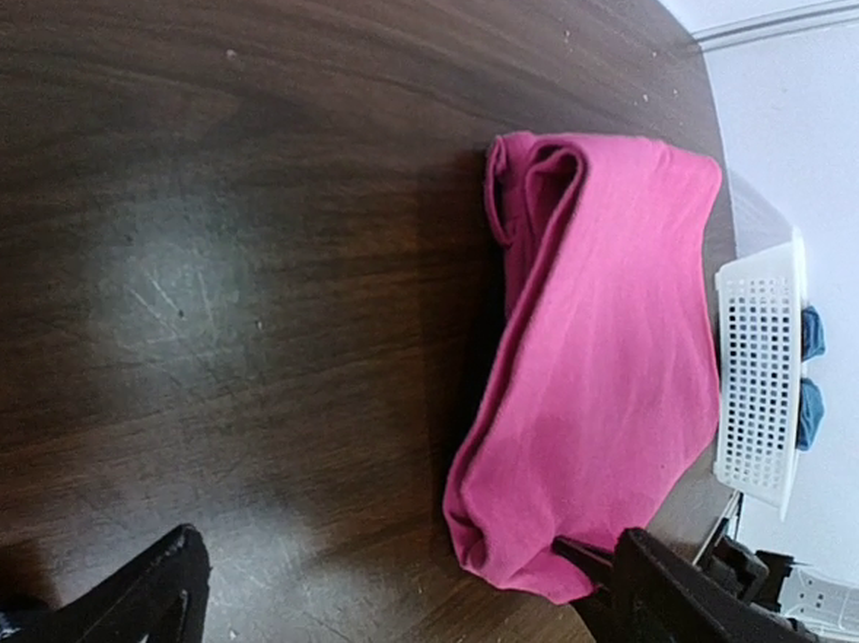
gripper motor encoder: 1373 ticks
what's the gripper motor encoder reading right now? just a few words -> 1373 ticks
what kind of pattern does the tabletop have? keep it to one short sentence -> it has a dark brown wood grain pattern.
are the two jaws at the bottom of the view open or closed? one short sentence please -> the gripper is open, with its two jaws spread wide apart.
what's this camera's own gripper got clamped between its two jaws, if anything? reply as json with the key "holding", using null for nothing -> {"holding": null}
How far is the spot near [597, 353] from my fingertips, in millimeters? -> 178 millimeters
